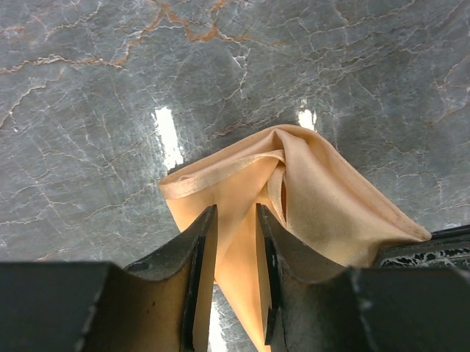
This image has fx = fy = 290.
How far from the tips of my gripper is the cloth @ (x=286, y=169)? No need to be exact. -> 3 cm.
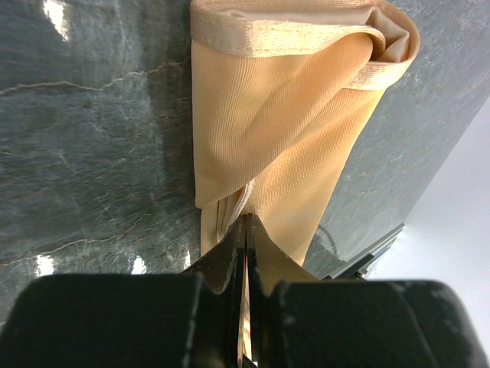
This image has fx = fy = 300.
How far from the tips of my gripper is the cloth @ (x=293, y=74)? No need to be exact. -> 7 cm.
